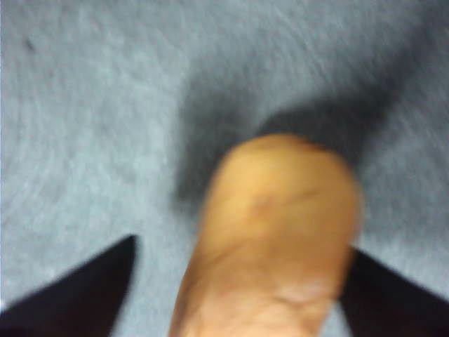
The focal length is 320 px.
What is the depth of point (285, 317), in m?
0.093
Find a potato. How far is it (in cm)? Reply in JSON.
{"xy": [269, 266], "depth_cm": 9.1}
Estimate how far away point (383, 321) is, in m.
0.081
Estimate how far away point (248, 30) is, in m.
0.114
